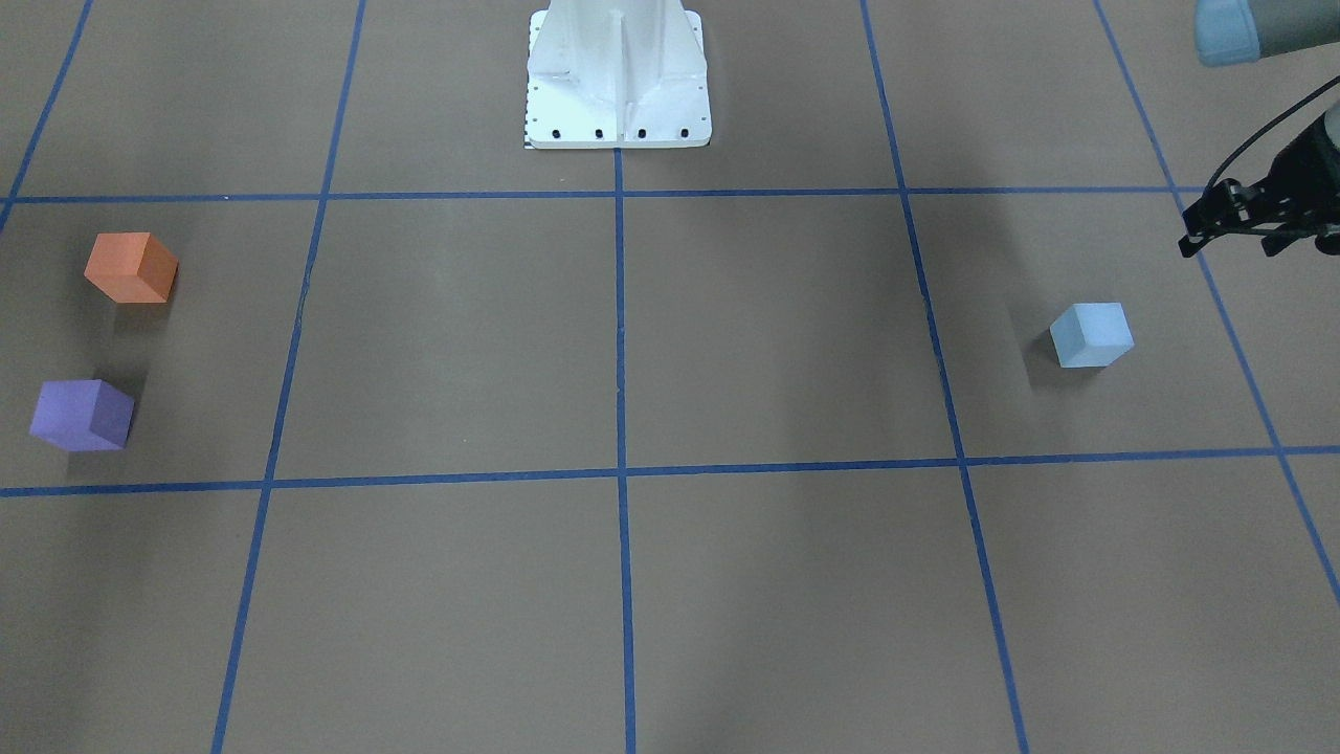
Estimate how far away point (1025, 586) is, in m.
0.802
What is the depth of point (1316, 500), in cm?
85.6
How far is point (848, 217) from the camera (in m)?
1.003
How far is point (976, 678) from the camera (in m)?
0.752
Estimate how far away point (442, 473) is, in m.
0.821
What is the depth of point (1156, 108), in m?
1.119
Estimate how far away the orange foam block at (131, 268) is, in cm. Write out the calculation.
Real size ≈ 8.5 cm
Endpoints: (131, 233), (131, 303)
Size in the image = 303 - 233 = 70 px
Focal length ≈ 720 px
Distance = focal length · real size / size in the image = 720 · 8.5 / 70 = 87.4 cm
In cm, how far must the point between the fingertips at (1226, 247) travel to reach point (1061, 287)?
20.8
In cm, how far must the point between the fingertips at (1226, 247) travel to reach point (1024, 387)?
25.0
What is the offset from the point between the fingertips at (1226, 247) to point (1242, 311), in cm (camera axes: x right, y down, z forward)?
17.2, 4.9, 19.7
